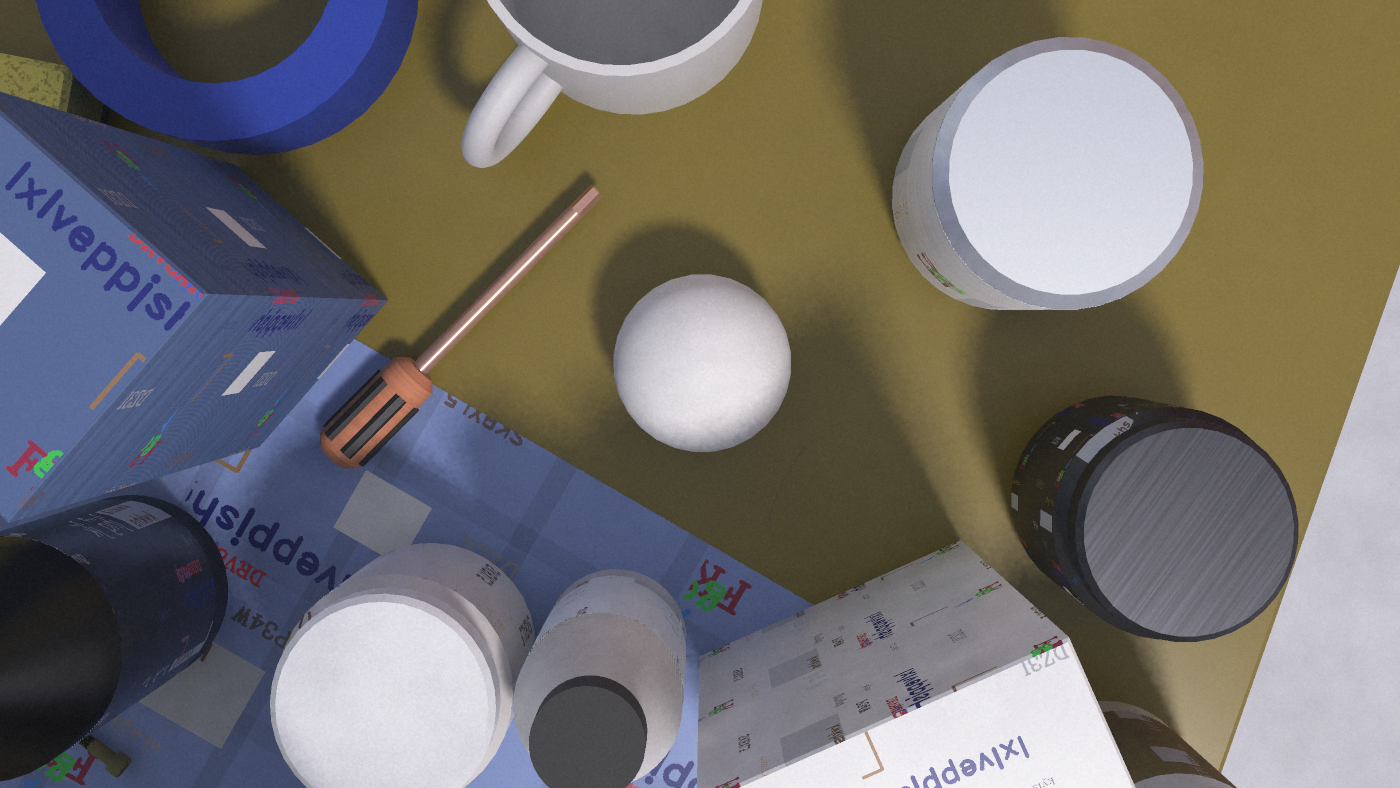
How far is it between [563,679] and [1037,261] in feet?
0.558

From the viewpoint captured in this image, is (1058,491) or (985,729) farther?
(1058,491)

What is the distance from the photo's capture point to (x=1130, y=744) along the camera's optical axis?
0.526 m

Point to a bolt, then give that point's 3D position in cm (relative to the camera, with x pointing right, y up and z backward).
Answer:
(106, 755), at (-19.9, -12.1, -57.9)

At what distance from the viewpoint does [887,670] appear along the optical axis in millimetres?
452

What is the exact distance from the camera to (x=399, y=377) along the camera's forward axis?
1.842ft

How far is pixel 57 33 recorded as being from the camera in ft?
1.728

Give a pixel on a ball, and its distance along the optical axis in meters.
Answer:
[702,363], 0.522 meters

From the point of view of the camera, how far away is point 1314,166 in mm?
575

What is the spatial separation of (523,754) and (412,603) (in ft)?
0.386

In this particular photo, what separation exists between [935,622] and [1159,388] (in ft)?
0.484

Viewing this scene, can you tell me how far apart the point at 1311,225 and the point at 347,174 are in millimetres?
322

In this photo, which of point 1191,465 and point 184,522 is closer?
point 1191,465

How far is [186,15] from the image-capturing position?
1.883 ft

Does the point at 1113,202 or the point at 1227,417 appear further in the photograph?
the point at 1227,417

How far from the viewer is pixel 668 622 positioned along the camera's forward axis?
20.96 inches

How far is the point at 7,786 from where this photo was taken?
58.6 centimetres

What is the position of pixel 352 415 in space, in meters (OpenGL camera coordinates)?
(-0.113, -0.007, -0.562)

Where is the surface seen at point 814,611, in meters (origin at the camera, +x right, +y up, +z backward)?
(0.038, -0.072, -0.571)
